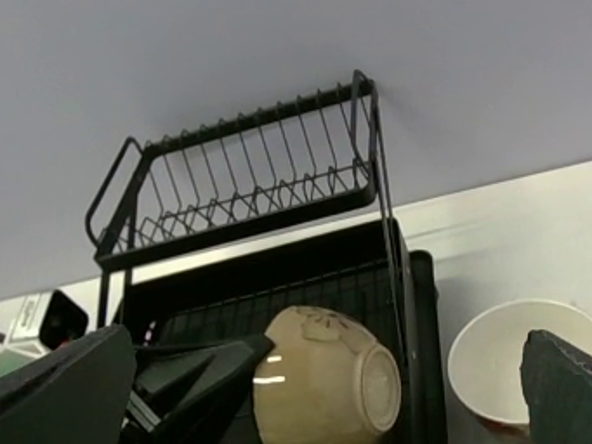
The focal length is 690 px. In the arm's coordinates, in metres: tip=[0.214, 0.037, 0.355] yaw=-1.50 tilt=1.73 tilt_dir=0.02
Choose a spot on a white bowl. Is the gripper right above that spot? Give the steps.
White bowl: at (485, 354)
Spot straight below the gripper: below the image
Gap right in the image ≈ 0.000 m
Gap up in the image ≈ 0.258 m
Image right, in the arm's axes = (cos(yaw), sin(yaw)) = (cos(-1.50), sin(-1.50)) = (0.071, -0.997)
Image up, in the arm's axes = (-sin(yaw), cos(yaw)) = (0.997, 0.071)
Move = gap right × image right + gap up × image up = 0.000 × (0.071, -0.997) + 0.258 × (0.997, 0.071) = (0.257, 0.018) m
Goal = tip + move = (0.214, 0.037) + (0.257, 0.018) = (0.471, 0.055) m
Length of the move = √(0.257² + 0.018²) = 0.258 m
Lined up (within 0.02 m)? 0.258 ≥ 0.02, so no
